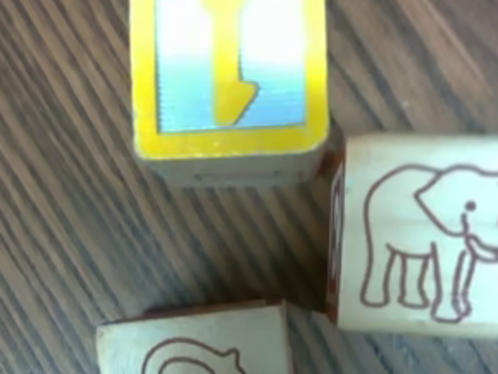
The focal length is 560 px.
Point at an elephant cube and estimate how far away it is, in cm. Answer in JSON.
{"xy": [443, 200], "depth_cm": 8.0}
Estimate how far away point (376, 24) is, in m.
0.111
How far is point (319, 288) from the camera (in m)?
0.112
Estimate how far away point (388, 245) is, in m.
0.080
